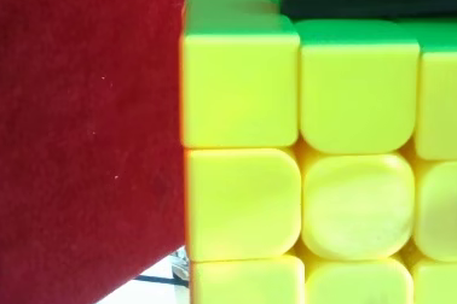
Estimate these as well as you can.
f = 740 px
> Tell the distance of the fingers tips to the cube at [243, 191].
The fingertips are 0.010 metres from the cube at [243, 191].
